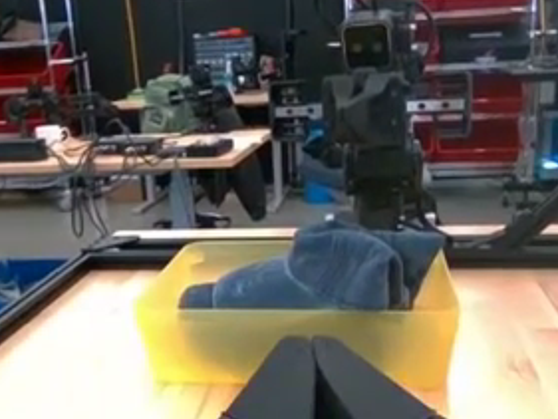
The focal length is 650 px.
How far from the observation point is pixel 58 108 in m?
2.929

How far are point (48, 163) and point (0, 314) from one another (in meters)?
1.828

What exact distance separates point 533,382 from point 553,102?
14.653ft

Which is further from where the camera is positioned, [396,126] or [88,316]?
[88,316]

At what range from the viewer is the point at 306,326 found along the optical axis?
48.5cm

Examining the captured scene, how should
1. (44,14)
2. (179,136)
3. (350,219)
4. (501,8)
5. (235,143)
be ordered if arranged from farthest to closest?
(44,14) > (501,8) > (179,136) > (235,143) > (350,219)

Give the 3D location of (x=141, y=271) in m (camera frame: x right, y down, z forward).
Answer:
(-0.177, 0.080, 0.817)

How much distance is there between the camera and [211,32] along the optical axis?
16.907 feet

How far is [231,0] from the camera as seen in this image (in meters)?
5.117

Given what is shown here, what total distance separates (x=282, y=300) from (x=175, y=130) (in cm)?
265.8

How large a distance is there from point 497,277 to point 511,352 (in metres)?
0.202

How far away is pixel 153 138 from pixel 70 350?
7.162 feet

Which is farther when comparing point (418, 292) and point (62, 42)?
point (62, 42)

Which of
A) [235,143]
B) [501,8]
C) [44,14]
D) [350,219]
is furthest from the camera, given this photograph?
[44,14]

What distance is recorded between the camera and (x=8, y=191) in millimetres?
5071

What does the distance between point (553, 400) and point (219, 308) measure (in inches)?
10.39

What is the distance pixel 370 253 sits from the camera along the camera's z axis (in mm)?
494

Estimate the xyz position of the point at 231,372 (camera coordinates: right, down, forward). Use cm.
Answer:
(-3.9, 13.1, 50.8)

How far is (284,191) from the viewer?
5065 mm

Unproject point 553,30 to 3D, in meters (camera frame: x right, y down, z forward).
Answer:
(1.839, -1.194, 4.488)

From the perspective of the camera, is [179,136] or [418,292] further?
[179,136]

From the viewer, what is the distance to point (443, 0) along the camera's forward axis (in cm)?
483.6

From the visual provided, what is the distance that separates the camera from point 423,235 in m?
0.536
